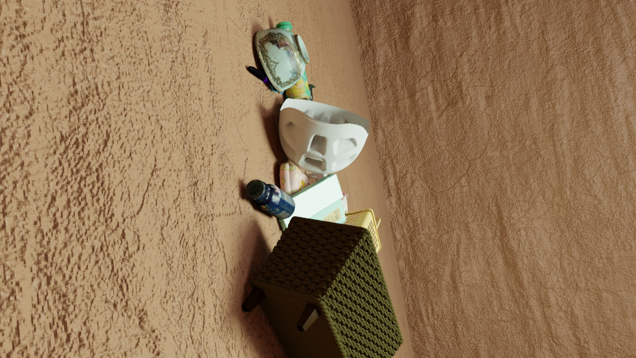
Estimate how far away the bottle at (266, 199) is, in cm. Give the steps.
Edge pixels: (247, 183), (292, 214)
Real span across the view ≈ 10.9 cm
Span in the image = √((292 − 247)² + (214 − 183)²) = 55 px
Focal length ≈ 460 px
Depth = focal length × real span ÷ span in the image = 460 × 10.9 ÷ 55 = 91.2 cm
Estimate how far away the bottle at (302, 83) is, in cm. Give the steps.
Edge pixels: (289, 21), (299, 99)
Real span across the view ≈ 21.3 cm
Span in the image = √((299 − 289)² + (99 − 21)²) = 79 px
Depth = focal length × real span ÷ span in the image = 460 × 21.3 ÷ 79 = 124.0 cm
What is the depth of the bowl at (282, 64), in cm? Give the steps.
Edge pixels: (267, 29), (292, 86)
Real span across the view ≈ 15.4 cm
Span in the image = √((292 − 267)² + (86 − 29)²) = 62 px
Depth = focal length × real span ÷ span in the image = 460 × 15.4 ÷ 62 = 114.3 cm
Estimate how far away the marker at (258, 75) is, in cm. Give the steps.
Edge pixels: (246, 67), (271, 84)
Real span across the view ≈ 7.0 cm
Span in the image = √((271 − 246)² + (84 − 67)²) = 30 px
Depth = focal length × real span ÷ span in the image = 460 × 7.0 ÷ 30 = 107.3 cm
